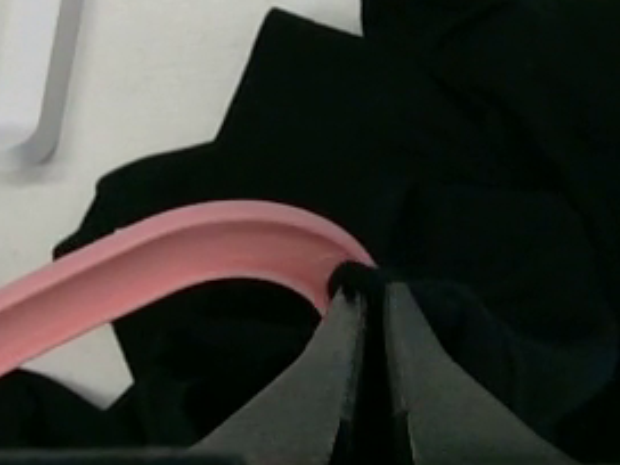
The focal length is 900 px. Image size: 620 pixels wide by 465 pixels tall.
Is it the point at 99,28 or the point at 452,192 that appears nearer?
the point at 452,192

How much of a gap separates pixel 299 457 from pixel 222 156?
0.332m

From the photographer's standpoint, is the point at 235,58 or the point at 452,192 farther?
the point at 235,58

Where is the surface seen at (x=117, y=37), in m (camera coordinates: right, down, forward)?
(-0.099, -0.101, 0.466)

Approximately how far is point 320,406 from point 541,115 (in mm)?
283

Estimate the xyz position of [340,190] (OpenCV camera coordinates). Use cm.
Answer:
(1.3, -1.8, 36.8)

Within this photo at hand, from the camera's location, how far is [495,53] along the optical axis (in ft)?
1.165

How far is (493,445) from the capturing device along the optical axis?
0.084 m

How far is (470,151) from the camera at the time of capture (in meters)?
0.361

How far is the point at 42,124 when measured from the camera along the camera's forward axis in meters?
0.453

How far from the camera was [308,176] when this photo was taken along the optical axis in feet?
1.237

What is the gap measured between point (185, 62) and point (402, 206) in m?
0.157

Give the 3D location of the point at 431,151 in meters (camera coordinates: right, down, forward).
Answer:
(0.050, -0.033, 0.362)

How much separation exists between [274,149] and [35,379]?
0.166 m

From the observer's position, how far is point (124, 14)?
0.467m

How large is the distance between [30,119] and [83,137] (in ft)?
0.087

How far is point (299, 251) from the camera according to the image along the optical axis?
0.167 metres

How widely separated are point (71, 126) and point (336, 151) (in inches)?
6.37

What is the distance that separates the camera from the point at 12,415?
44.0cm

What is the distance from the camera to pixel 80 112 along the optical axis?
465mm
